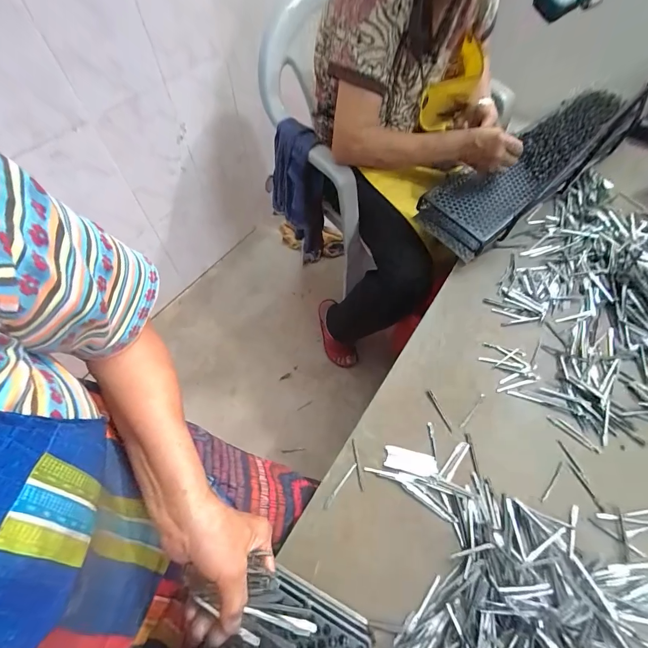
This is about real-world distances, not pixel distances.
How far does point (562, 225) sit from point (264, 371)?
34.63 inches

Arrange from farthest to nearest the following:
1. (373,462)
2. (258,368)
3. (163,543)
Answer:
(258,368), (373,462), (163,543)

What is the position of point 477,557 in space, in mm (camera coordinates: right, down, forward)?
(184, 281, 402)

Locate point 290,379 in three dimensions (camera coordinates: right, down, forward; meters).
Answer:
(-0.110, 0.182, 1.094)

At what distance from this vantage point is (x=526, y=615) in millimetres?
371

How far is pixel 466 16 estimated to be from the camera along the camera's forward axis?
533 mm

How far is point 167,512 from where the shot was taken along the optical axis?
291mm

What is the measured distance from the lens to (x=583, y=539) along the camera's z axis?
0.426 metres

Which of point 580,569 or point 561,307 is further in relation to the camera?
point 561,307

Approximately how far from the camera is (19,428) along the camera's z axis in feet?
0.654

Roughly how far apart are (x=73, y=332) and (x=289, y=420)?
0.828m

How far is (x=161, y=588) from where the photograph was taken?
1.123 ft

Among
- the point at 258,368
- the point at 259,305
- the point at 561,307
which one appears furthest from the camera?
the point at 259,305

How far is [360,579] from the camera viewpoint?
1.309 feet

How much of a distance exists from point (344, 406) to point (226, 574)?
30.35 inches

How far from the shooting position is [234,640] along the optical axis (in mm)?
323

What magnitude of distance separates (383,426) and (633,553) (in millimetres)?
341

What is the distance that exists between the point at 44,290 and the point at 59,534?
0.162 metres

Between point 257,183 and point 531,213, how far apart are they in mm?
903

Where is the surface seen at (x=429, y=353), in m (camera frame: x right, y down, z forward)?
(0.171, 0.048, 0.540)

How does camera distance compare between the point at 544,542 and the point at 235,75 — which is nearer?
the point at 544,542

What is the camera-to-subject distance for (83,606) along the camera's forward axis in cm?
25.6

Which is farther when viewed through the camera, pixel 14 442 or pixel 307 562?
pixel 307 562
